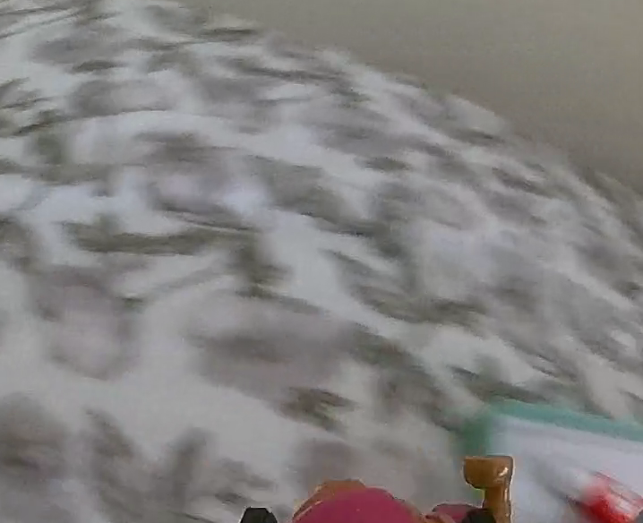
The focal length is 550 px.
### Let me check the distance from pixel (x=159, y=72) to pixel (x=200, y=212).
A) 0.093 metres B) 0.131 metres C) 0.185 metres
B

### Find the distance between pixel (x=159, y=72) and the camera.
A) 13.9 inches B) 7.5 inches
A

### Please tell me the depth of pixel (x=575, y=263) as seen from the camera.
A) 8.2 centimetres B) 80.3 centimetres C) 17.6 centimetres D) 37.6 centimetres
D

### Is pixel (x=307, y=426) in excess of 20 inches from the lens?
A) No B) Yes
A

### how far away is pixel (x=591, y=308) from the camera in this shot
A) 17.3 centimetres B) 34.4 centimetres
B

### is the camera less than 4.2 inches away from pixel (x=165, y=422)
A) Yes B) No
B

